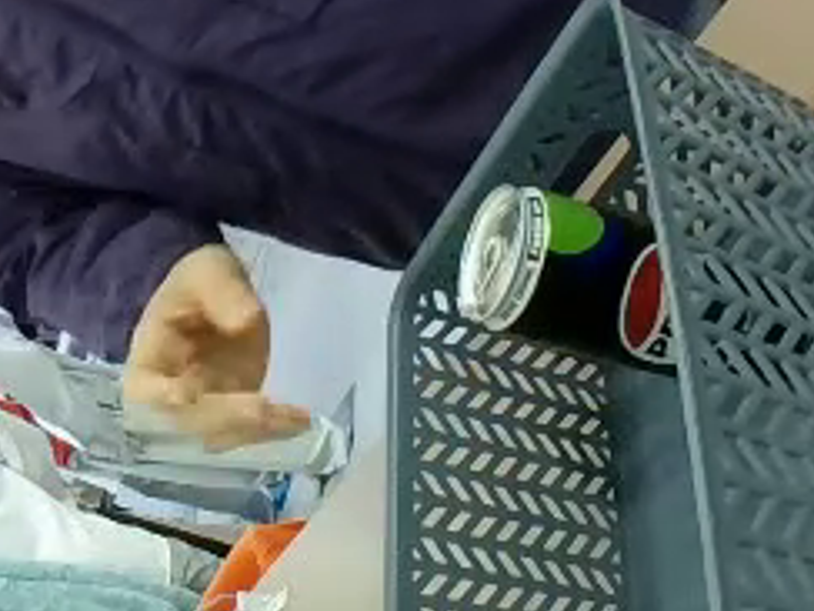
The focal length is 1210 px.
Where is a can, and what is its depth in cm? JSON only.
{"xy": [558, 272], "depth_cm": 51.5}
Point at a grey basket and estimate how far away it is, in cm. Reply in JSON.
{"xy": [812, 595], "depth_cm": 31.5}
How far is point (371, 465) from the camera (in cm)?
101.5
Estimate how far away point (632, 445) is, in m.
0.581
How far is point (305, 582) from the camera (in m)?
1.139
